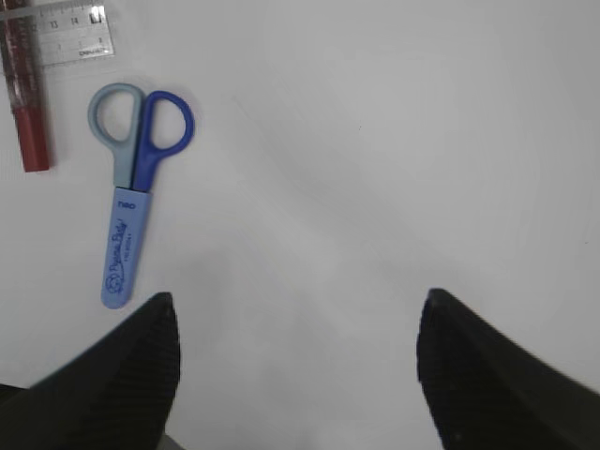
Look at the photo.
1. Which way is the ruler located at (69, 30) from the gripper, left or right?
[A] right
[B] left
[B] left
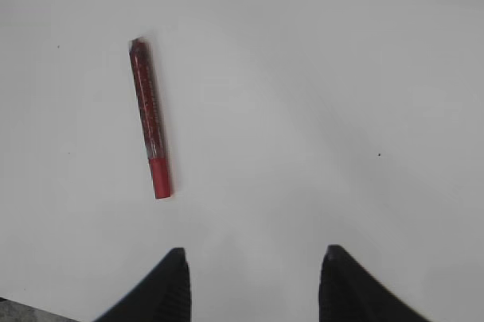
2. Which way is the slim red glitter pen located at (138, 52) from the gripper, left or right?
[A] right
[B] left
[B] left
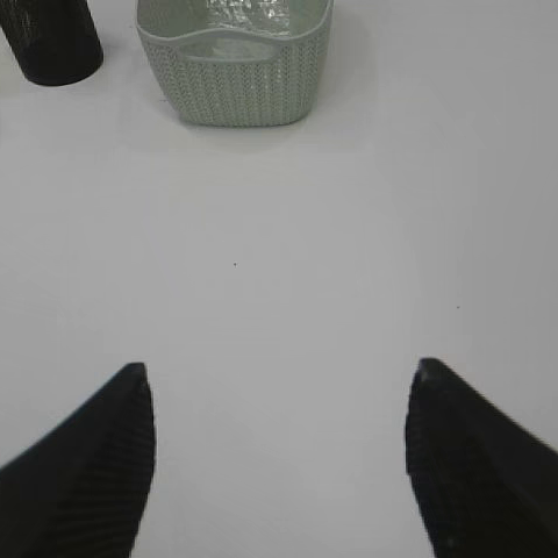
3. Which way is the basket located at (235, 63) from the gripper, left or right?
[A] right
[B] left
[B] left
